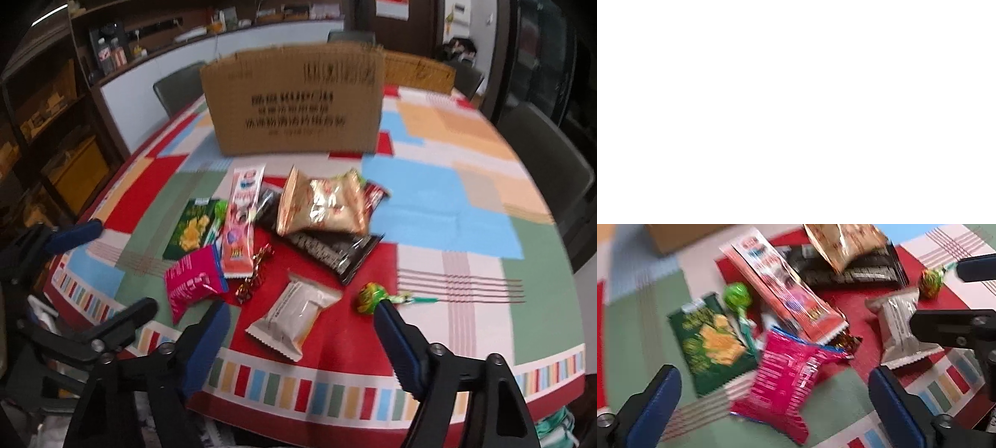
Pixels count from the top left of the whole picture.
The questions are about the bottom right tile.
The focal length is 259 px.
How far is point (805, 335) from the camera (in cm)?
18.7
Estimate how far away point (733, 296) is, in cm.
21.7
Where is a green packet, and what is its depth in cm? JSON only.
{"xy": [709, 345], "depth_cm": 20.1}
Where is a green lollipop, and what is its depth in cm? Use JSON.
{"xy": [930, 281], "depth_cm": 20.1}
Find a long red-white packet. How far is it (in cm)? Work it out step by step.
Position in the image: (781, 290)
Opposite edges: (769, 304), (798, 275)
Apparent size = √((798 - 769)² + (304 - 275)²) = 41 px
True size ≈ 3.3 cm
Depth = focal length · true size / apparent size = 259 · 3.3 / 41 = 20.8 cm
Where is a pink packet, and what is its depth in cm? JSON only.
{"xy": [788, 387], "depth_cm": 15.1}
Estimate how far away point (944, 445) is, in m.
0.06
